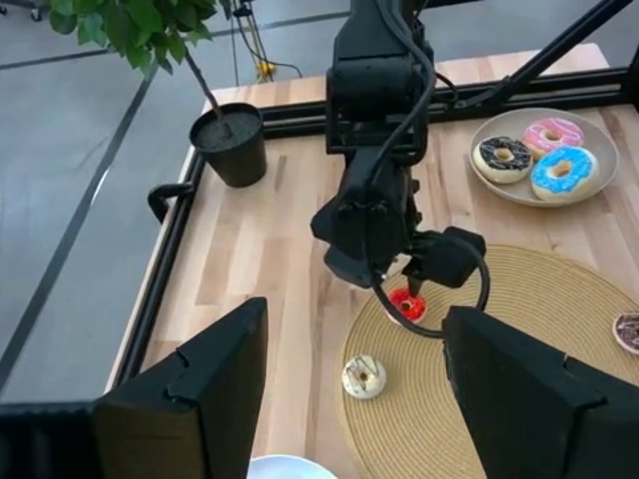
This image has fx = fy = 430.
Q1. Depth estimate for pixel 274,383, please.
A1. Its depth is about 20.3 inches.

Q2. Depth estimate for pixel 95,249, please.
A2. Its depth is about 77.0 inches.

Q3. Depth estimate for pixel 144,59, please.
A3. Its depth is about 18.7 inches.

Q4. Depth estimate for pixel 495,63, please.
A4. Its depth is about 31.6 inches.

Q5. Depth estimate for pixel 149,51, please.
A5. Its depth is about 18.7 inches.

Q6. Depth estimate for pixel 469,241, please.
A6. Its depth is about 16.7 inches.

